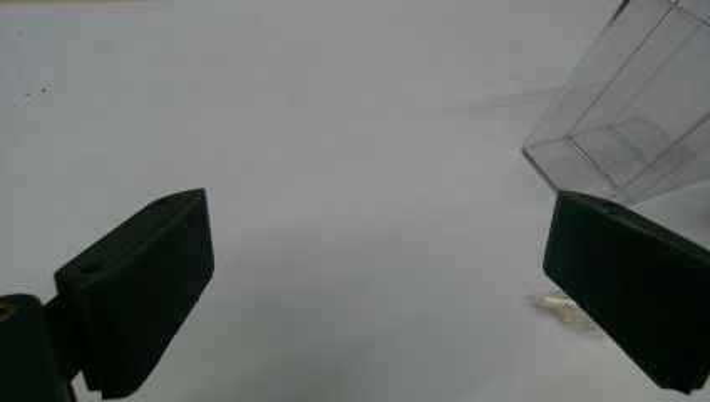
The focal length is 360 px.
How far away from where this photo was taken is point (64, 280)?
5.8 cm

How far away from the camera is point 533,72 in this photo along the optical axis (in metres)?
0.299

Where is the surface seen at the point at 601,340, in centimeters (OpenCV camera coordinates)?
(11.4, 6.4, 16.6)

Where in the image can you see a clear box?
(637, 101)

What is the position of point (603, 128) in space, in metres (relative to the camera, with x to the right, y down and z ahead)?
(0.133, -0.039, 0.193)

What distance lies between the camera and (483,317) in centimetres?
16.5

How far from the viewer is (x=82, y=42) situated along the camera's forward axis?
0.242 meters

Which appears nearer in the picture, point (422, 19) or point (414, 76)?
point (414, 76)

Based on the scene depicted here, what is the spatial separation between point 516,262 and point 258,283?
0.128 meters

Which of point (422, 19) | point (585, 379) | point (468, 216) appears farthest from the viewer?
point (422, 19)

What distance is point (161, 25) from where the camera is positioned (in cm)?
26.6

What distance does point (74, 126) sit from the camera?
0.199 meters

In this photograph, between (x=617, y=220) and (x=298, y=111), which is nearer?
(x=617, y=220)

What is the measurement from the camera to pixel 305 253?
17.2cm

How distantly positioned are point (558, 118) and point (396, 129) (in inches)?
3.71

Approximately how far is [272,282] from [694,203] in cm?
26.5

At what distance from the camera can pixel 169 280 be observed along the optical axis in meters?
0.075
